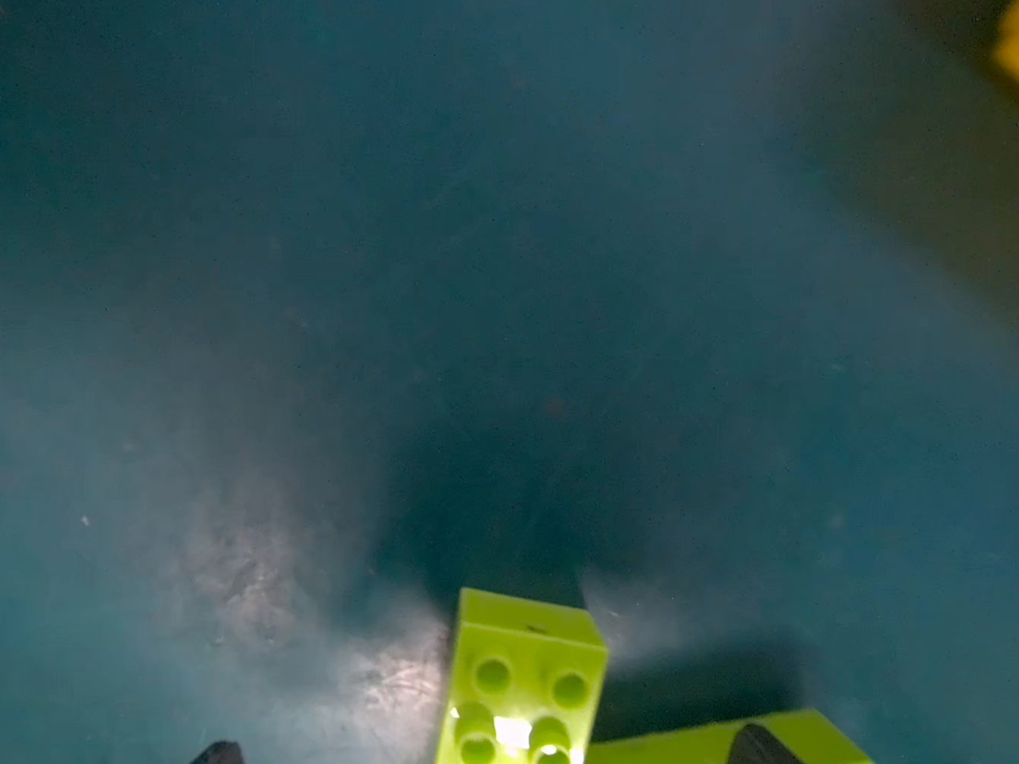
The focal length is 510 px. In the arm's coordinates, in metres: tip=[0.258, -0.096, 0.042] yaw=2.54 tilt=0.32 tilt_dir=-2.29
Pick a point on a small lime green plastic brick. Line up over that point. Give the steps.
Small lime green plastic brick: pixel (528, 670)
Going straight down, the gripper lands at: (471, 711)
Error right in the picture ~ 0.012 m
Error up in the picture ~ 0.007 m
Picture right, in the arm's axes = (cos(yaw), sin(yaw)) = (cos(2.54), sin(2.54)) = (-0.824, 0.566)
Picture up, in the arm's axes = (-sin(yaw), cos(yaw)) = (-0.566, -0.824)
Move = error right * picture right + error up * picture up = 0.012 * (-0.824, 0.566) + 0.007 * (-0.566, -0.824) = (-0.014, 0.001) m
New position = tip + move = (0.258, -0.096) + (-0.014, 0.001) = (0.244, -0.095) m
Distance to move = sqrt((-0.014)**2 + 0.001**2) = 0.014 m
Already lined up (within 0.02 m)? 0.014 < 0.02, so yes
